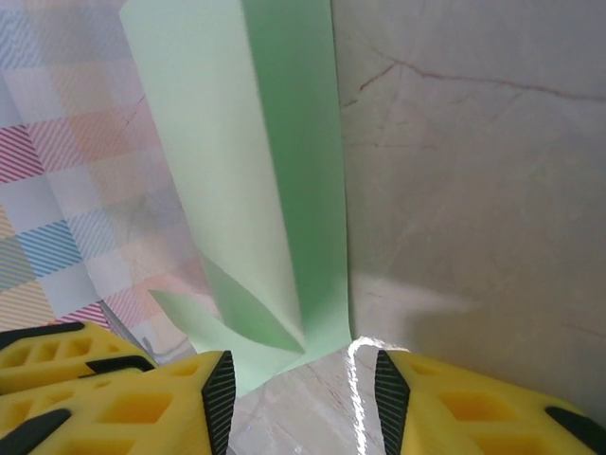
* **distance from fingertips to the paper at [256, 180] (cm):** 5
